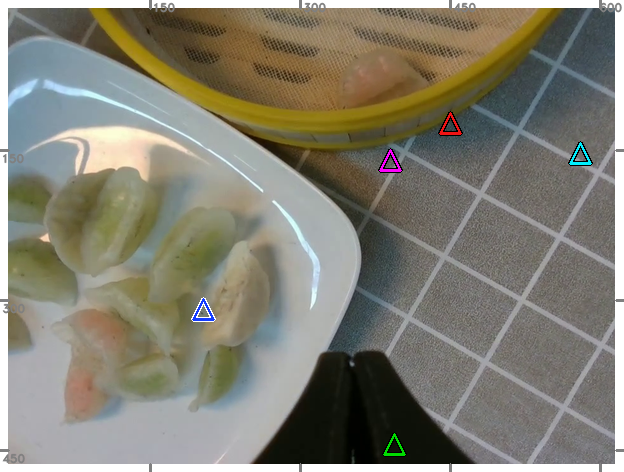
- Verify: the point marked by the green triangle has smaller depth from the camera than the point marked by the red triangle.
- Yep
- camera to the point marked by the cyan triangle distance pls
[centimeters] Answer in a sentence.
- In camera coordinates, the point marked by the cyan triangle has a depth of 31.4 centimetres.
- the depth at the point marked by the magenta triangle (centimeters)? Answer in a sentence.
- Looking through the camera, the point marked by the magenta triangle is about 32.8 centimetres away.
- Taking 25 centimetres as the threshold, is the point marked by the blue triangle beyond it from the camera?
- Yep
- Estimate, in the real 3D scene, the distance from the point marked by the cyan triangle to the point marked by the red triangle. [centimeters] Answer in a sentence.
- The 3D distance between the point marked by the cyan triangle and the point marked by the red triangle comes to 7.3 centimetres.
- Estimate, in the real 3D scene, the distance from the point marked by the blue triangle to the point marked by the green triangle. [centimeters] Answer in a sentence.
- A string stretched from the point marked by the blue triangle to the point marked by the green triangle would measure 26.0 centimetres.
